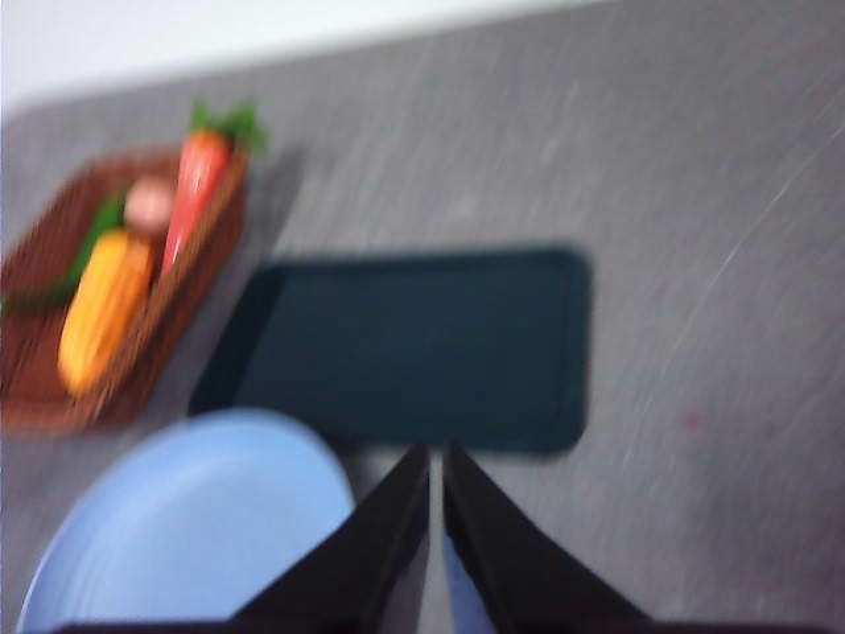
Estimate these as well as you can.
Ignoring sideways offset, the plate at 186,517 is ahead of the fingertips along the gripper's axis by 19.5 centimetres.
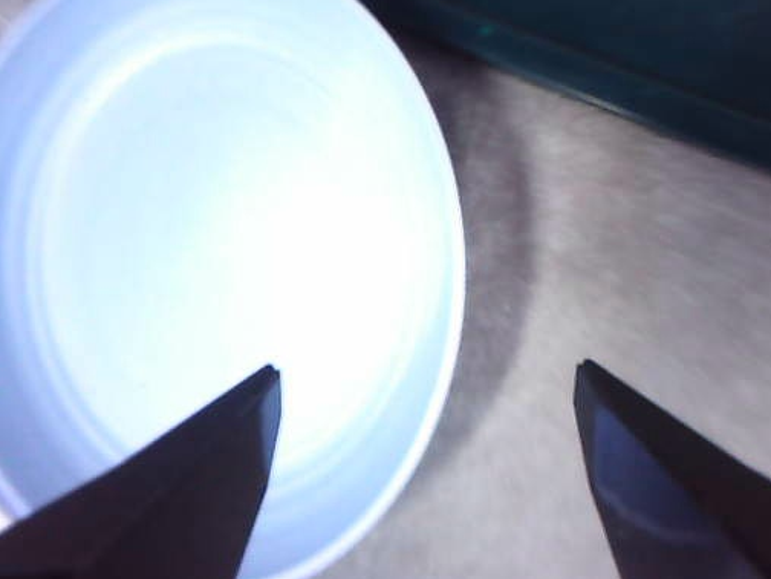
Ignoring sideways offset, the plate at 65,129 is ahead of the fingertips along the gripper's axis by 14.1 centimetres.
